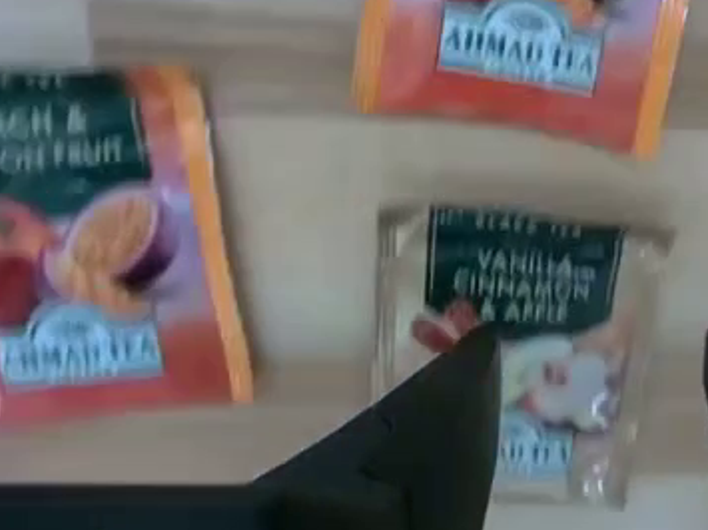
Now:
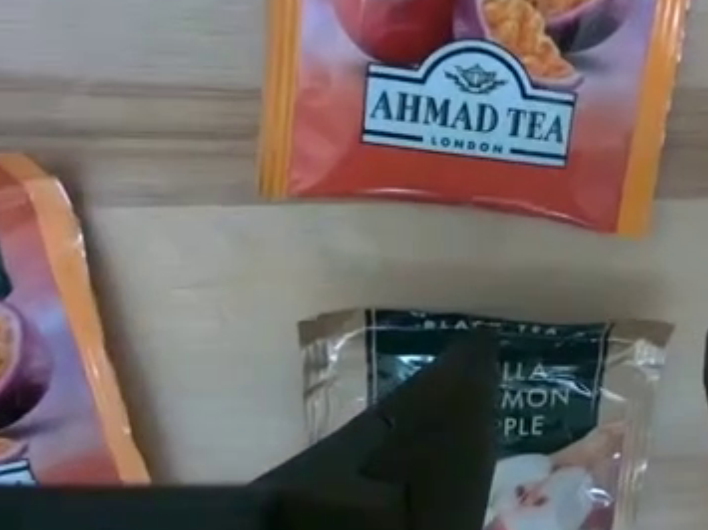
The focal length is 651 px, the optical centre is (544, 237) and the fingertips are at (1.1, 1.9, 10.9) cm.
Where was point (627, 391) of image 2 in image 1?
[636, 291]
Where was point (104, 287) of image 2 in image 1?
[225, 182]
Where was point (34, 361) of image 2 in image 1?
[165, 239]
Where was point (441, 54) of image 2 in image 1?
[501, 2]
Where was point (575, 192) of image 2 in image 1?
[600, 116]
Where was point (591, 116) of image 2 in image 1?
[615, 55]
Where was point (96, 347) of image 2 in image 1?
[213, 230]
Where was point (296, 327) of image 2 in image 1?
[375, 219]
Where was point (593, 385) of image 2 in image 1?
[609, 281]
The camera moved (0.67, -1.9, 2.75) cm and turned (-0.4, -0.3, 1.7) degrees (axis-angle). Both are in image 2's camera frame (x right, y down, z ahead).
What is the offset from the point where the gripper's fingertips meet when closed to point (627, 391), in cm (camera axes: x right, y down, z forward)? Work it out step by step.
Same point in image 1: (636, 291)
Lens distortion: small
Corrected for the turn = (636, 291) rotated by (0.4, 0.3, -1.7) degrees = (641, 284)
Disparity in y = 284 - 391 = -107 px
Pixels from centre = 284 - 237 = 47 px
Depth = (focal length * move down - pixels from centre * move ahead) / disparity = (651 * (-1.9) - 47 * 2.75) / (-107) = (-1236.9 - 129.25) / (-107) = -1366.15 / (-107) = 12.8 cm
Right of the camera = (x - centre x) * depth / focal length = (627 - 544) * 12.8 / 651 = 1.6 cm
Down from the camera = (y - centre y) * depth / focal length = (391 - 237) * 12.8 / 651 = 3.0 cm
Offset = (right, down, depth) - fingertips = (1.6, 3.0, 12.8) - (1.1, 1.9, 10.9) = (0.5, 1.1, 1.9) cm
Between the fingers? maybe
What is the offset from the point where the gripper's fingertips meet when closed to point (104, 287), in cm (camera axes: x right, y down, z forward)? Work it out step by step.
Same point in image 1: (225, 182)
Lens distortion: small
Corrected for the turn = (225, 182) rotated by (0.4, 0.3, -1.7) degrees = (227, 187)
Disparity in x = 227 - 104 = 123 px
Pixels from centre = 227 - 544 = -317 px
Depth = (focal length * move right - pixels from centre * move ahead) / disparity = (651 * 0.67 - (-317) * 2.75) / 123 = (436.17 - (-871.75)) / 123 = 1307.92 / 123 = 10.6 cm
Right of the camera = (x - centre x) * depth / focal length = (104 - 544) * 10.6 / 651 = -7.2 cm
Down from the camera = (y - centre y) * depth / focal length = (287 - 237) * 10.6 / 651 = 0.8 cm
Offset = (right, down, depth) - fingertips = (-7.2, 0.8, 10.6) - (1.1, 1.9, 10.9) = (-8.3, -1.1, -0.3) cm
Between the fingers? no
